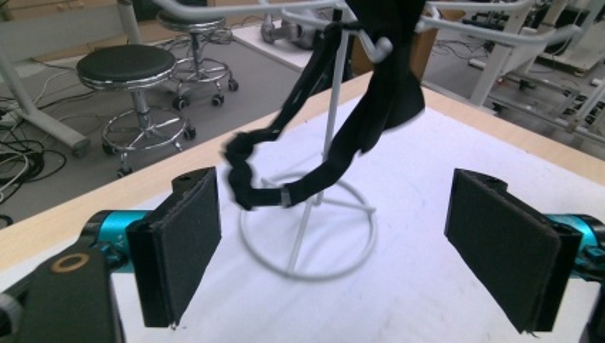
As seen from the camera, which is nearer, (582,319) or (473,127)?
(582,319)

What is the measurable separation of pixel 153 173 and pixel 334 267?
246 millimetres

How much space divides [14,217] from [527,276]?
4.754 feet

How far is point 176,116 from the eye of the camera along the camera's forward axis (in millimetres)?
1538

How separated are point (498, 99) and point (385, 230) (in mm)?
2054

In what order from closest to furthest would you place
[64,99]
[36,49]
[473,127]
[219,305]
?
[219,305] < [473,127] < [36,49] < [64,99]

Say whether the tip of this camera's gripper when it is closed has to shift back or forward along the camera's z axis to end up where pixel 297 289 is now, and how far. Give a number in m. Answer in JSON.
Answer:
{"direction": "forward", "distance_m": 0.144}

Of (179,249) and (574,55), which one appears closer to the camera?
(179,249)

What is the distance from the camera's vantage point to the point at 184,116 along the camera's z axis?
1596mm

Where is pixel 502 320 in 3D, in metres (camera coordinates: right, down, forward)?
(0.163, 0.122, 0.250)

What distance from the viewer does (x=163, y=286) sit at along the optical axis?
0.223ft

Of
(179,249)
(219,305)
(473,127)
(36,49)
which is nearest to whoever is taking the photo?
(179,249)

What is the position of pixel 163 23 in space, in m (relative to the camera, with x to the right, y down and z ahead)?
(-0.657, -0.697, 1.450)

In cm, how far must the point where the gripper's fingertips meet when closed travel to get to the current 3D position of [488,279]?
5.5

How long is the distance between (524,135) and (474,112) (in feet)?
0.292

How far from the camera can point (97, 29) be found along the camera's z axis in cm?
150.3

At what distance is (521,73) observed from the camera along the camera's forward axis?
2.189 m

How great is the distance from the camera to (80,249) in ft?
0.212

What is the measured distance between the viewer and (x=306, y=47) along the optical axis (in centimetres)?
237.9

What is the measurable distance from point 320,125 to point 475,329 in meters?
0.303

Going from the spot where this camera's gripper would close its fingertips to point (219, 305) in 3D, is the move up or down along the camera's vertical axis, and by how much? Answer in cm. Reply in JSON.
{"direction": "down", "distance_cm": 9.7}

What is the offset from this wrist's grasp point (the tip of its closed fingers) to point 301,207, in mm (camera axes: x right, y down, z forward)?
(-11, 31, 212)

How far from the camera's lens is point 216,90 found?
1.832m

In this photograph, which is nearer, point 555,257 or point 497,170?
point 555,257

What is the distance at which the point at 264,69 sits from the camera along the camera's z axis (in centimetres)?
212.6

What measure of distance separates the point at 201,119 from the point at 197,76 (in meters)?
0.310

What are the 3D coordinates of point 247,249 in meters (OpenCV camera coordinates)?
(-0.050, 0.071, 0.283)
